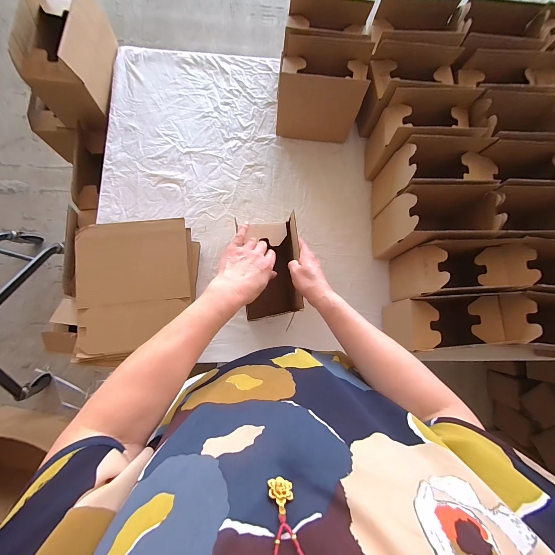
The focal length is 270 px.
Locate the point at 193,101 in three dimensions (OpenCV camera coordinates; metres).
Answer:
(-0.228, -0.477, 0.731)

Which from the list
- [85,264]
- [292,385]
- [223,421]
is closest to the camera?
[223,421]

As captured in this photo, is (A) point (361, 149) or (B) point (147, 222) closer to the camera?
(B) point (147, 222)

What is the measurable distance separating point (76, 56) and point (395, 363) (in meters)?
0.868

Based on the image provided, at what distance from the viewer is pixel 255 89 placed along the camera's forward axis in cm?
75.2

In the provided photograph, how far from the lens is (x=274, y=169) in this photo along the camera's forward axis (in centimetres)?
71.8

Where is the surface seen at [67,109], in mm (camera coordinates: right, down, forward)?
(-530, -425, 680)

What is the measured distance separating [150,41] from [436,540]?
2222 millimetres

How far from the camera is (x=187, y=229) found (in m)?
0.639

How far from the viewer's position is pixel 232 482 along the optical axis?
0.186 m

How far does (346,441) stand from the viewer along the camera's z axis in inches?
8.57

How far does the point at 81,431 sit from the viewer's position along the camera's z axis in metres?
0.258

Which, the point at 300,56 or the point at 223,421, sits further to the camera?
the point at 300,56

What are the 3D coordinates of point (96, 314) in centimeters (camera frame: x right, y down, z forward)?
(-39.2, 7.9, 58.4)

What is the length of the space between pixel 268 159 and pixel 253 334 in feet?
1.509

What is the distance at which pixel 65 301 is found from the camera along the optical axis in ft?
2.235

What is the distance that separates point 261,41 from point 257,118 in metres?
1.257

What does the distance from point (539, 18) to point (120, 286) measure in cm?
118.7

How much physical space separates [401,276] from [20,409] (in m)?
1.654

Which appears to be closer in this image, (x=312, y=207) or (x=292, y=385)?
(x=292, y=385)

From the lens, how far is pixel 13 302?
50.38 inches

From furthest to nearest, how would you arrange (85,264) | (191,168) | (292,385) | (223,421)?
(191,168) > (85,264) > (292,385) > (223,421)

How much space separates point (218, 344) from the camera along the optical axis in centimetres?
60.7
